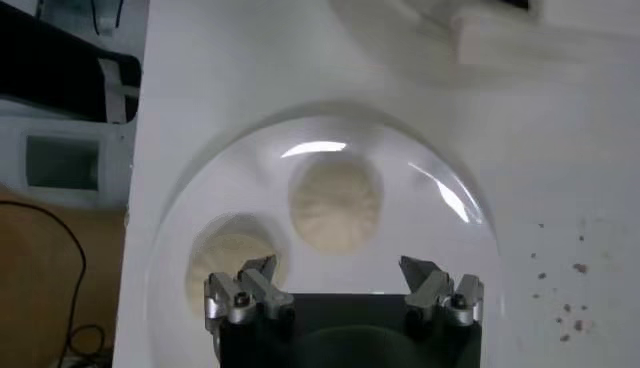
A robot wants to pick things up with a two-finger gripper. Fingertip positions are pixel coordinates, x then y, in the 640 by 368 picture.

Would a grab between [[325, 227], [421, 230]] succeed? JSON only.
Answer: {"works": false, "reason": "finger_hits_object"}

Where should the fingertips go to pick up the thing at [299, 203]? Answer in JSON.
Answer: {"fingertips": [[285, 212], [383, 209]]}

